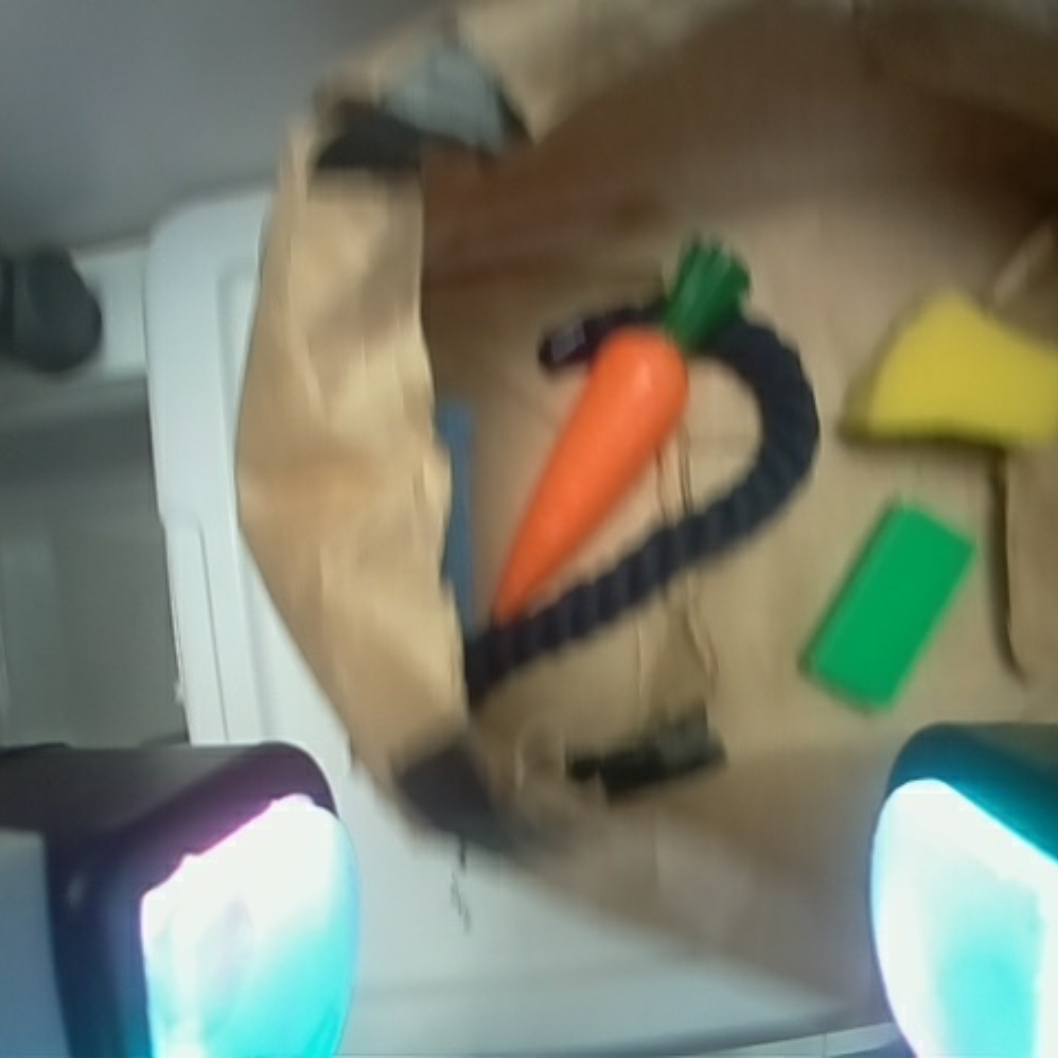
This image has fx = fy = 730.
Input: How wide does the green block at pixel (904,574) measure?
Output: 31 millimeters
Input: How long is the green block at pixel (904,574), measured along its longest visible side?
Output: 61 millimeters
